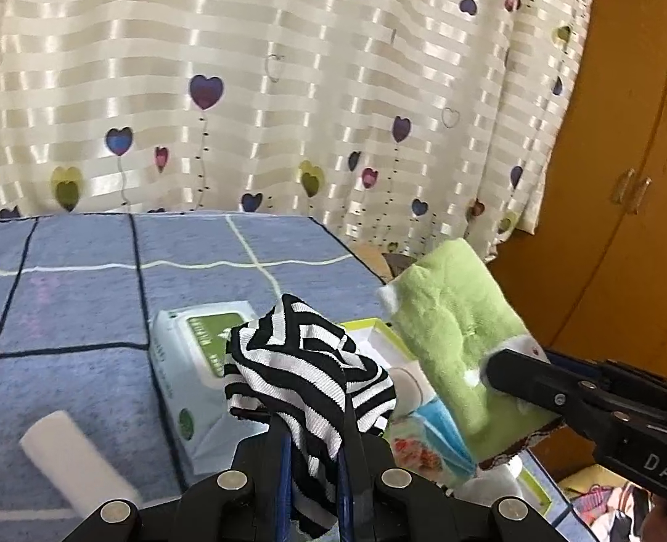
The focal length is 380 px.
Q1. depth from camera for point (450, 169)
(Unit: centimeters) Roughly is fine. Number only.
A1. 93

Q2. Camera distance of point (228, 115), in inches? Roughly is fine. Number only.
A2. 25

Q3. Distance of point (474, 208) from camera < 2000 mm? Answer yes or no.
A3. yes

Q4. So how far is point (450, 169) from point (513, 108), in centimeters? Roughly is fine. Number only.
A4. 25

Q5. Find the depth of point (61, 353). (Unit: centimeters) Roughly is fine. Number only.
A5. 28

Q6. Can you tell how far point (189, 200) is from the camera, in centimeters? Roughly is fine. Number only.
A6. 69

